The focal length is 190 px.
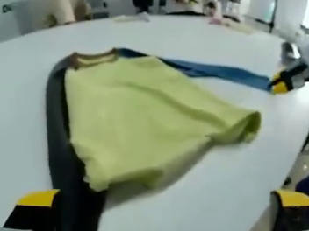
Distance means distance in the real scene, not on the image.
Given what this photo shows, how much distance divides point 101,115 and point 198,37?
27.34 inches

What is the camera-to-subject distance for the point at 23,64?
471mm

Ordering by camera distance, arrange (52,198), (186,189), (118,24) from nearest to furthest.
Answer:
(52,198) → (186,189) → (118,24)

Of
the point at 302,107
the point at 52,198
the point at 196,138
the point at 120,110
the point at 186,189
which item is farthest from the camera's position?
the point at 302,107

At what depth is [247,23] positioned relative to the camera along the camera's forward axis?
5.874ft

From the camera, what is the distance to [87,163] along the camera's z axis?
0.623 feet

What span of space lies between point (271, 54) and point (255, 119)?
2.327 ft

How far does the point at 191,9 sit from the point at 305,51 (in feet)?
4.435

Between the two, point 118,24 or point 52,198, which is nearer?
point 52,198

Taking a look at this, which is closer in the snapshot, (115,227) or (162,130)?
(115,227)

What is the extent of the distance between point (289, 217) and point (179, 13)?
5.566ft

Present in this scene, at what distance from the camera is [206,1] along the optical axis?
1.446 metres

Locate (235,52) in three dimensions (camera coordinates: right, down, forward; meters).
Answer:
(0.318, -0.251, 0.667)

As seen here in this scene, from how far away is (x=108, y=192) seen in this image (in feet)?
0.653

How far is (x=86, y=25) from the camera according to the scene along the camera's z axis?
0.916m

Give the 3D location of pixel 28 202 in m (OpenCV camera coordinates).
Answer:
(-0.070, 0.048, 0.077)

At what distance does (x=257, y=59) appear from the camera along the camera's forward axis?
0.650 meters

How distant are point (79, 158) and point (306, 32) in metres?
3.959

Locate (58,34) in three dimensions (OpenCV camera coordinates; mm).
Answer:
(-466, -383, 750)

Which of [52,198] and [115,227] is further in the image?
[115,227]

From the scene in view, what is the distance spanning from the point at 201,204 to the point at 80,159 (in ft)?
0.496

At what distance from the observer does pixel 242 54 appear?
66.9 centimetres

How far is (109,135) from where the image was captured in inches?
10.19
